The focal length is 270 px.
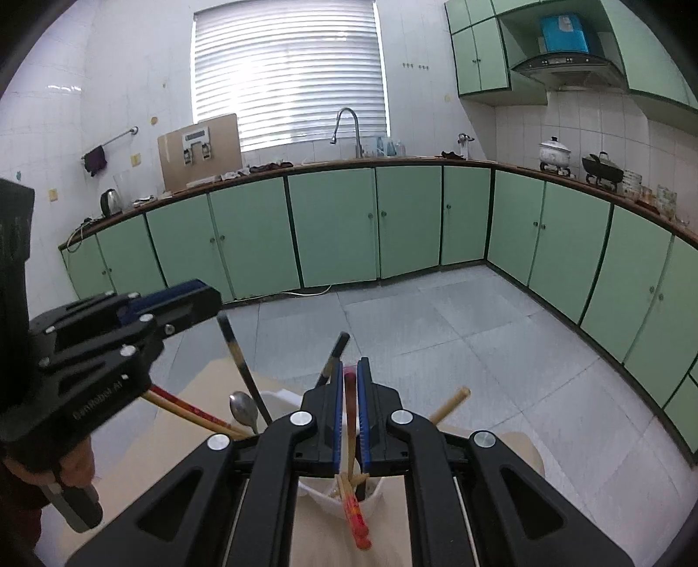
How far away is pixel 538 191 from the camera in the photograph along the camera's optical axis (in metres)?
1.180

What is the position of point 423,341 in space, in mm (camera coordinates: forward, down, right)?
(1224, 210, 355)

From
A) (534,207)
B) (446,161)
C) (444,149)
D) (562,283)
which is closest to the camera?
(562,283)

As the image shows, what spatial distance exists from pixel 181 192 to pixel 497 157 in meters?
2.585

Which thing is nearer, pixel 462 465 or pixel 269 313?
pixel 462 465

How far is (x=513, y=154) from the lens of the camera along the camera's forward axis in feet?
5.864

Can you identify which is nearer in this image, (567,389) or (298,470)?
(298,470)

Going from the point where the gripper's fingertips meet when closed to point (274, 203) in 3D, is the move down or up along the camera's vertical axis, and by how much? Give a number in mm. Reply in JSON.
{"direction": "up", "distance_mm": 545}

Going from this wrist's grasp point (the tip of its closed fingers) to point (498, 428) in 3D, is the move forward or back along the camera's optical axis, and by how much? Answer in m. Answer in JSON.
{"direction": "forward", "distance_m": 0.639}

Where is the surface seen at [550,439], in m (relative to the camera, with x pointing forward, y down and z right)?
(0.660, 0.517, 0.730)

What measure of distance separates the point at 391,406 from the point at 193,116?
7.061ft

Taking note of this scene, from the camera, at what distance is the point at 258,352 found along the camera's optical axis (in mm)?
1233

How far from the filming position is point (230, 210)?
130.4cm

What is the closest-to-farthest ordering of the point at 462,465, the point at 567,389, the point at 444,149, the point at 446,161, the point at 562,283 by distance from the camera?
the point at 462,465, the point at 567,389, the point at 562,283, the point at 446,161, the point at 444,149

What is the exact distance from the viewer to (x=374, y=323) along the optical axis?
137.6 cm

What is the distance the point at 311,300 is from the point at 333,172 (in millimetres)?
766

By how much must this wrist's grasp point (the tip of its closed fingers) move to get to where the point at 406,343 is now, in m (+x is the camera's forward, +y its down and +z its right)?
(1.097, 0.182, 0.272)

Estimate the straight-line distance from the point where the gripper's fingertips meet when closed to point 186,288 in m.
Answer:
0.103

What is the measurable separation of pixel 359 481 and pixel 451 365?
994mm

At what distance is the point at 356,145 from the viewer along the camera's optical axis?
5.698 ft

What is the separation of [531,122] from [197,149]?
2467 millimetres

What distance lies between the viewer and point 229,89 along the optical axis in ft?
4.393

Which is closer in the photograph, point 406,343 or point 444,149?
point 406,343

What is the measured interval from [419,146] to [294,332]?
1708 mm

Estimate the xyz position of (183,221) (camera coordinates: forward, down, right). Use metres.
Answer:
(1.258, -0.427, -0.926)

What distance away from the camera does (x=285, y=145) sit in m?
1.662

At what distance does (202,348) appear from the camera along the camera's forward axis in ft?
4.185
